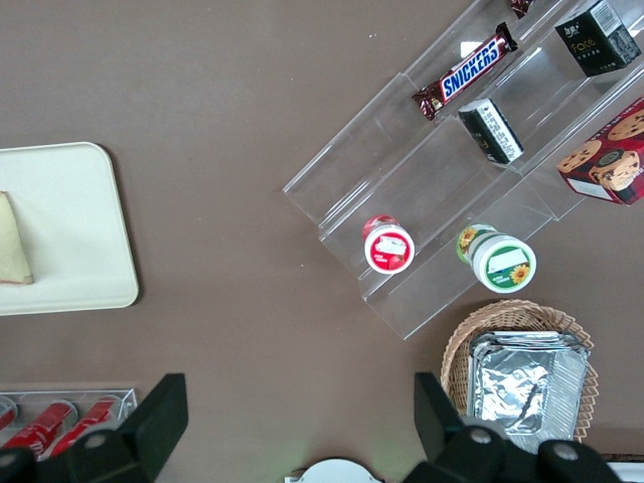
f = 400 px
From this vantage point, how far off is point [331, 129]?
0.553 m

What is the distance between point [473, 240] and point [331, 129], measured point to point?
0.253 m

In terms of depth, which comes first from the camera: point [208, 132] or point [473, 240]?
Point [473, 240]

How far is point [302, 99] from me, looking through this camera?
0.544 m

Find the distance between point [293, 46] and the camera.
0.528 m

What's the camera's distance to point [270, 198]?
0.583 m

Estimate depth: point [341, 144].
0.557 m

